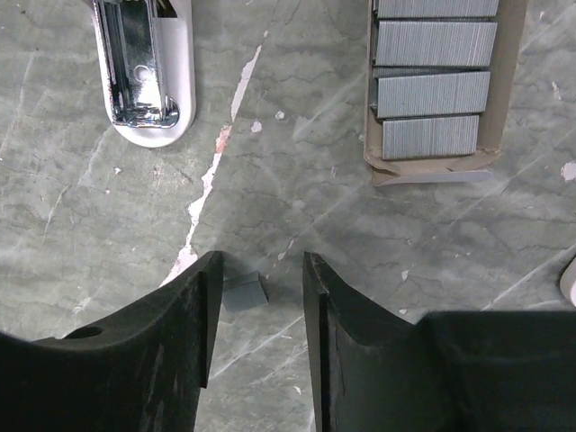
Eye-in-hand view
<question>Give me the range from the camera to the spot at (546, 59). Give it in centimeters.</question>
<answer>12 centimeters</answer>
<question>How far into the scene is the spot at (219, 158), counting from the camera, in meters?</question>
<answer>0.14 meters</answer>
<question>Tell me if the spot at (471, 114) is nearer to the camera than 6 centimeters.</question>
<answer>no</answer>
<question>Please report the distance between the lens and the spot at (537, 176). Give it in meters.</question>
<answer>0.14 meters</answer>
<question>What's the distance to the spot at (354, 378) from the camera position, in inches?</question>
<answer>2 inches</answer>
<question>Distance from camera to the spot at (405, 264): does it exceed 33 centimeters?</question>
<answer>no</answer>
